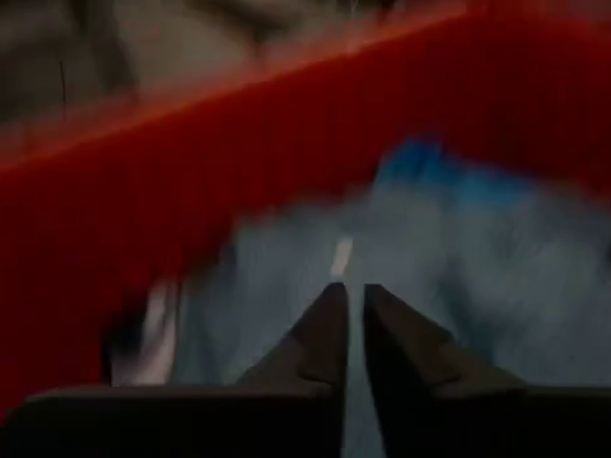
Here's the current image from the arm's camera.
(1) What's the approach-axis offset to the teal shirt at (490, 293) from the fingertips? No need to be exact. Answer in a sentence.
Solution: The fingertips would come level with the teal shirt at (490, 293) after a forward move of 5 in.
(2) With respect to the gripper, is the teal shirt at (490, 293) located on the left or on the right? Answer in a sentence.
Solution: To grasp the teal shirt at (490, 293), the jaws have to slide right.
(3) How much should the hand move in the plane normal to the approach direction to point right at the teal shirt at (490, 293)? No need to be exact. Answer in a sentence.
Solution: To center the teal shirt at (490, 293) on the tool axis, the gripper moves 4 in right and 3 in down.
